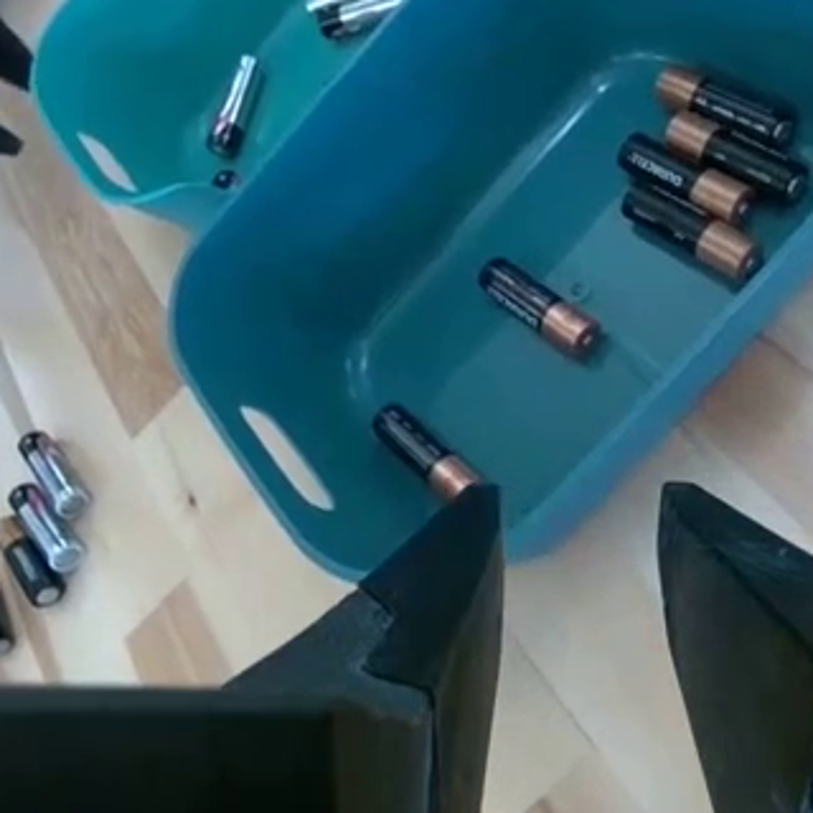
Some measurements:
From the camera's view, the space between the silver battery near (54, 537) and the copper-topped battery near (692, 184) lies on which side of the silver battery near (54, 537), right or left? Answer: right
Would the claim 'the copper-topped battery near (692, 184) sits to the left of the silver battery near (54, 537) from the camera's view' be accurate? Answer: no
